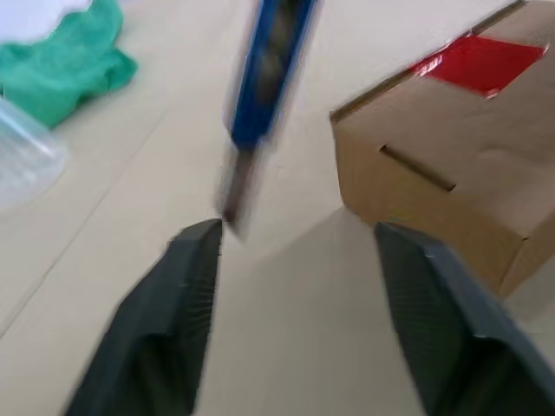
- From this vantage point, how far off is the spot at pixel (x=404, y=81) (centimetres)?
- 16.8 cm.
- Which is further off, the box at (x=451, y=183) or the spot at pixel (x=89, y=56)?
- The spot at pixel (x=89, y=56).
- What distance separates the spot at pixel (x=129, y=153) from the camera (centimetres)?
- 32.1 cm.
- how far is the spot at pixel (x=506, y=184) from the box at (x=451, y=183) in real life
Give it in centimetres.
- 1.7 cm.
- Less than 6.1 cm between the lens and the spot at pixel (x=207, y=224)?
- Nope.
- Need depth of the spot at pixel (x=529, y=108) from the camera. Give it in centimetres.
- 13.5 cm.
